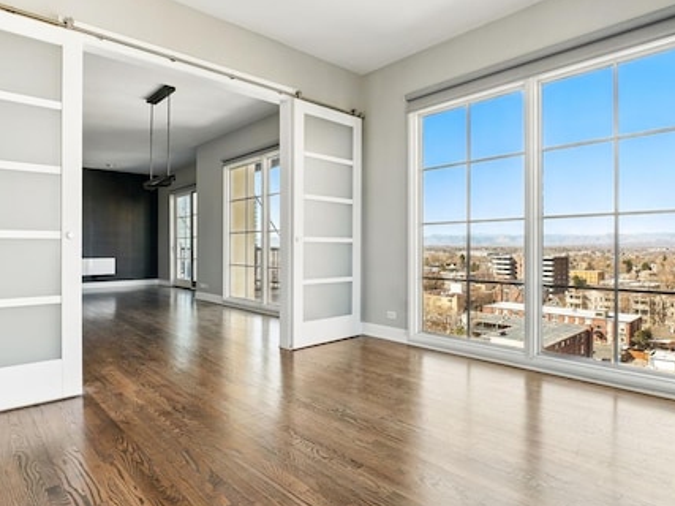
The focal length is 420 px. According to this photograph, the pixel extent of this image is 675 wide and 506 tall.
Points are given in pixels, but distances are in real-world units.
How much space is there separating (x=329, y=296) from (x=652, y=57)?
3310mm

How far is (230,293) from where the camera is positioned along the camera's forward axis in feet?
24.2

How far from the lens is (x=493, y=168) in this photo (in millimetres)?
3666

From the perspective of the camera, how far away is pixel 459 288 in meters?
3.97

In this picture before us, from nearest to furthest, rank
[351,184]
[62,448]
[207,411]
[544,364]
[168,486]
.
1. [168,486]
2. [62,448]
3. [207,411]
4. [544,364]
5. [351,184]

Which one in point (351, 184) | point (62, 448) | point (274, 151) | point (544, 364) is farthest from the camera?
point (274, 151)

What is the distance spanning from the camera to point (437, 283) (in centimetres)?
415

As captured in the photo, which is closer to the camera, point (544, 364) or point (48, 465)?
point (48, 465)

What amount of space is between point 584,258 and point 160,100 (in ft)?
17.4

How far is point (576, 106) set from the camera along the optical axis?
3.16 m

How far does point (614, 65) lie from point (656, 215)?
44.5 inches

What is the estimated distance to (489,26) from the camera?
360 cm

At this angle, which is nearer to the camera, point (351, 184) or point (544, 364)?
point (544, 364)

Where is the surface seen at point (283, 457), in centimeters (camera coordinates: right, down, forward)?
(-24, 95, 195)

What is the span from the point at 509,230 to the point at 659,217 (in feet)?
3.46

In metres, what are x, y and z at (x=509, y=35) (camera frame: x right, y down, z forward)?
(1.44, -1.81, 3.46)

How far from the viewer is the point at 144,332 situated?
492 centimetres

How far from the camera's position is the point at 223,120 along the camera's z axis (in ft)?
21.9

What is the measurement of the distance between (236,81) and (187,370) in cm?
246

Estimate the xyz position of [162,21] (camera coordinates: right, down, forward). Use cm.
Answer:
(-132, -176, 325)

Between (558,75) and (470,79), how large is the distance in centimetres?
74

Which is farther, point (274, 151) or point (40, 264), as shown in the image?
point (274, 151)

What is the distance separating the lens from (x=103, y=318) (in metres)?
5.96
